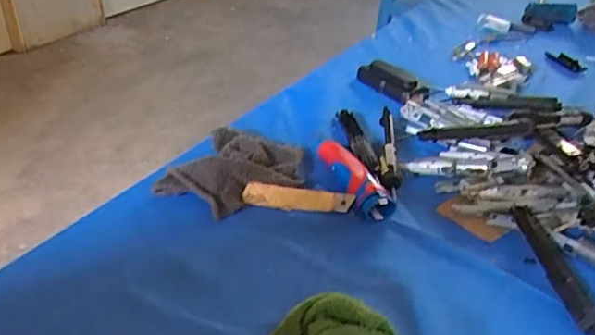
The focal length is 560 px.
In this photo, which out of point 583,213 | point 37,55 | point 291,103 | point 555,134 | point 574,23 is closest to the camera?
point 583,213

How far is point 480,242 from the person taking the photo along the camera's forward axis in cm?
52.5

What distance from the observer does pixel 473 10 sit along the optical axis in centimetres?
107.5

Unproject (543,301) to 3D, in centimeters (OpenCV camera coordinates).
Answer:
(20.5, 11.1, 46.3)

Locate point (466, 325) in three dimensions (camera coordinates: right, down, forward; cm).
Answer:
(13.4, 12.4, 43.9)

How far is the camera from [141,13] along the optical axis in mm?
2780

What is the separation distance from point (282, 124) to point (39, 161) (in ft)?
4.195

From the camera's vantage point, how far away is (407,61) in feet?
2.846

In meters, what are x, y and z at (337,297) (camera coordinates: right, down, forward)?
(0.029, 0.094, 0.403)

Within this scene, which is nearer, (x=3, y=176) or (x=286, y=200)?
(x=286, y=200)

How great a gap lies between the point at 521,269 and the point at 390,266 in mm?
118

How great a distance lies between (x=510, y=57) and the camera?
86.8cm

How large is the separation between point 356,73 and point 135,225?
416 millimetres

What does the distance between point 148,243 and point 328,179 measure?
19.9 cm

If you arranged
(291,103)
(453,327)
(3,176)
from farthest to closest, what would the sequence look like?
(3,176) → (291,103) → (453,327)

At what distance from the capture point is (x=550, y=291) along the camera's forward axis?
0.474m

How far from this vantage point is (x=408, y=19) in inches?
39.66

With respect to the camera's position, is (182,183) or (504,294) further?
(182,183)

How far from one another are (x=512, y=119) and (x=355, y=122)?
182mm

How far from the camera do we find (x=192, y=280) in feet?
1.560

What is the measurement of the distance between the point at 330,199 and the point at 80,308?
0.244 meters

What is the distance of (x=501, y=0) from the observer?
1.143 metres

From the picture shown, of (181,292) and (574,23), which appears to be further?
(574,23)
